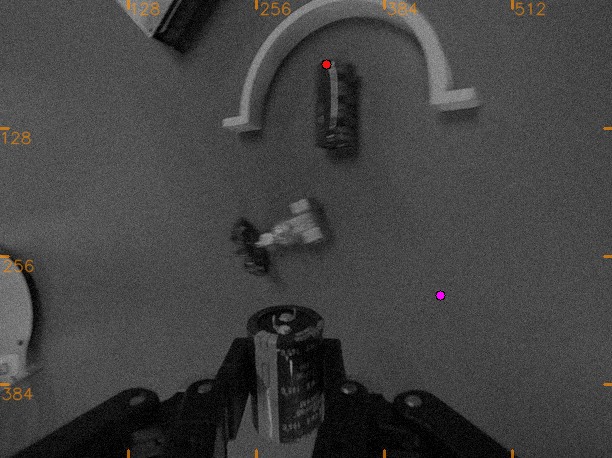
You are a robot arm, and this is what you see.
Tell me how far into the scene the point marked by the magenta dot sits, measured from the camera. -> 27.2 cm
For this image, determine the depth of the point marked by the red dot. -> 27.4 cm
